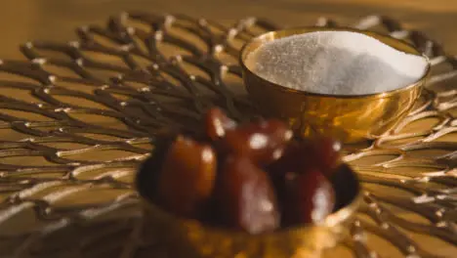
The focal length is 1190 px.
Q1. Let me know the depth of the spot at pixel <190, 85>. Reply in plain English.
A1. Judging by eye, the spot at pixel <190, 85> is 69.8 cm from the camera.

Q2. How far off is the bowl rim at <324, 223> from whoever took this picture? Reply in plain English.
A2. In camera coordinates, the bowl rim at <324, 223> has a depth of 47.2 cm.

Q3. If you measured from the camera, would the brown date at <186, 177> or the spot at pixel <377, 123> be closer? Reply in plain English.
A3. Of the brown date at <186, 177> and the spot at pixel <377, 123>, the one in front from the camera's view is the brown date at <186, 177>.

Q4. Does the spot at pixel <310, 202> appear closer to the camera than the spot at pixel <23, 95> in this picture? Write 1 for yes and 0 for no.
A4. 1

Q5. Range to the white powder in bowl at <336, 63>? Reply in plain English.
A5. The depth of the white powder in bowl at <336, 63> is 61.6 cm.

